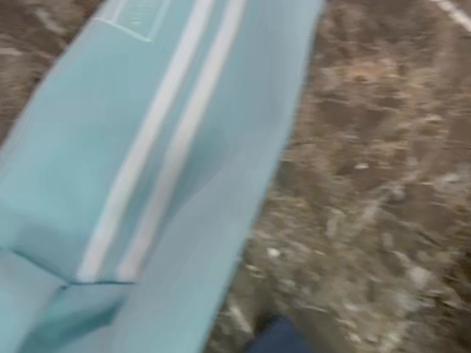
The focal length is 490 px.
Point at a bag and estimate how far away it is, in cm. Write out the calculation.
Pixel: (99, 230)
Edge pixels: (26, 107), (260, 204)
Span in the image = sqrt((260 - 26)^2 + (204 - 107)^2) = 253 px
Real span ≈ 9.2 cm
Depth = focal length * real span / span in the image = 490 * 9.2 / 253 = 17.8 cm
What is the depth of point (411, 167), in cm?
25.6
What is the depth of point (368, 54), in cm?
26.4
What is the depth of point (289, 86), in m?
0.184
